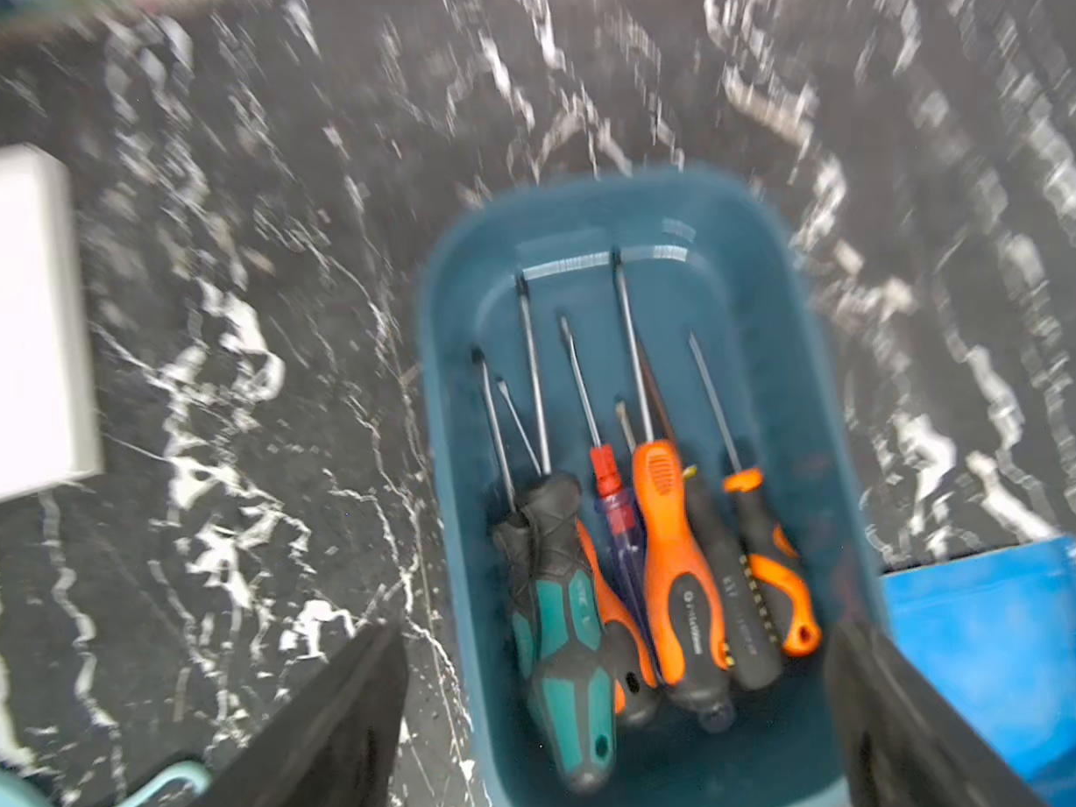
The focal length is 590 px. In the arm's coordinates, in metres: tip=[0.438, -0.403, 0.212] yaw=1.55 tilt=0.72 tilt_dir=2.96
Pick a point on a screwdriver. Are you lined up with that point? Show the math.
Screwdriver: at (772, 555)
Spot straight below the gripper: (569, 546)
Gap right in the image ≈ 0.096 m
Gap up in the image ≈ -0.008 m
Image right, in the arm's axes = (cos(yaw), sin(yaw)) = (cos(1.55), sin(1.55)) = (0.021, 1.000)
Image up, in the arm's axes = (-sin(yaw), cos(yaw)) = (-1.000, 0.021)
Move = gap right · image right + gap up · image up = 0.096 · (0.021, 1.000) + (-0.008) · (-1.000, 0.021) = (0.010, 0.096) m
Goal = tip + move = (0.438, -0.403) + (0.010, 0.096) = (0.448, -0.307) m
Length of the move = √(0.010² + 0.096²) = 0.097 m
Lined up (within 0.02 m)? 0.097 ≥ 0.02, so no
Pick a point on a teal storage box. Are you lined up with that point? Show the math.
Teal storage box: at (696, 789)
Spot straight below the gripper: (569, 546)
Gap right in the image ≈ 0.055 m
Gap up in the image ≈ -0.093 m
Image right, in the arm's axes = (cos(yaw), sin(yaw)) = (cos(1.55), sin(1.55)) = (0.021, 1.000)
Image up, in the arm's axes = (-sin(yaw), cos(yaw)) = (-1.000, 0.021)
Move = gap right · image right + gap up · image up = 0.055 · (0.021, 1.000) + (-0.093) · (-1.000, 0.021) = (0.094, 0.053) m
Goal = tip + move = (0.438, -0.403) + (0.094, 0.053) = (0.532, -0.350) m
Length of the move = √(0.094² + 0.053²) = 0.108 m
Lined up (within 0.02 m)? 0.108 ≥ 0.02, so no
